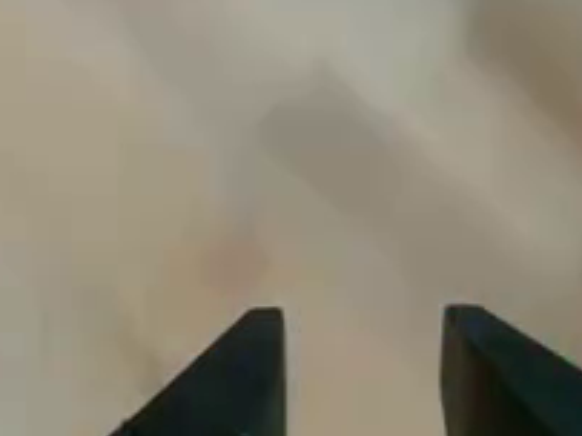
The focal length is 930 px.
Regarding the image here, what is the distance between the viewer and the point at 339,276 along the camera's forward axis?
0.797ft

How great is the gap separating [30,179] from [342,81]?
8.4 cm

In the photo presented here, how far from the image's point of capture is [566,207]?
252 millimetres

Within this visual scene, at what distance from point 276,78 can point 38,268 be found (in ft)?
0.253

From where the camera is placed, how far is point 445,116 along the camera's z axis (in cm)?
25.0

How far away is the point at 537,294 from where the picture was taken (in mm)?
249

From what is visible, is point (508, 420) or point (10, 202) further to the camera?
point (10, 202)

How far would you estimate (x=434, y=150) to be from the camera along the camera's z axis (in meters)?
0.249

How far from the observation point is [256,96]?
0.243m

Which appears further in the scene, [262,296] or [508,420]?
[262,296]

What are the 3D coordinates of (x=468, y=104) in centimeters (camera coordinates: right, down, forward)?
(4.8, -3.0, 25.1)

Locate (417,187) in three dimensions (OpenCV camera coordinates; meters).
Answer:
(0.033, -0.008, 0.247)

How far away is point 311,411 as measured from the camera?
0.239 meters

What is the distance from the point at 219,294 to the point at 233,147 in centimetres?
3.8

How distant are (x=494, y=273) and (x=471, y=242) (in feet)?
0.034

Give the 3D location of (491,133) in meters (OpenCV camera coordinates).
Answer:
(0.054, -0.023, 0.251)

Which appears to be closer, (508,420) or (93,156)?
(508,420)

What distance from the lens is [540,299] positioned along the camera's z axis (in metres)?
0.249

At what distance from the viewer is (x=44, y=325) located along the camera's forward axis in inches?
9.14

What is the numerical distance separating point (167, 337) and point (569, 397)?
16.5 centimetres

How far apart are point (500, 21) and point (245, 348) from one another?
184mm
